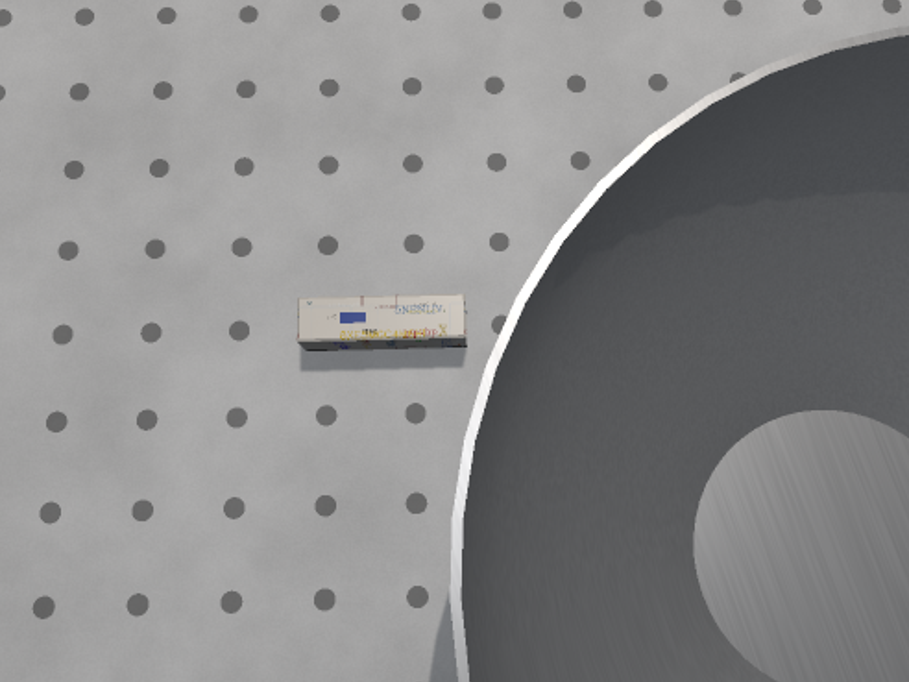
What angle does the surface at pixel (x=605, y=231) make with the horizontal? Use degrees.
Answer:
approx. 70 degrees
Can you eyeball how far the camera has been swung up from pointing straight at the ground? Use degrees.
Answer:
approx. 13 degrees
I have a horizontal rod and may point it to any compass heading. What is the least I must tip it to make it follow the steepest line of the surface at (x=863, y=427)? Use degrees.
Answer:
approx. 1 degree
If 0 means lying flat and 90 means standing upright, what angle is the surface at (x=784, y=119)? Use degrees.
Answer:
approx. 67 degrees
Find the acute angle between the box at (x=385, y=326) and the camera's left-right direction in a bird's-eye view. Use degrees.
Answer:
approx. 1 degree
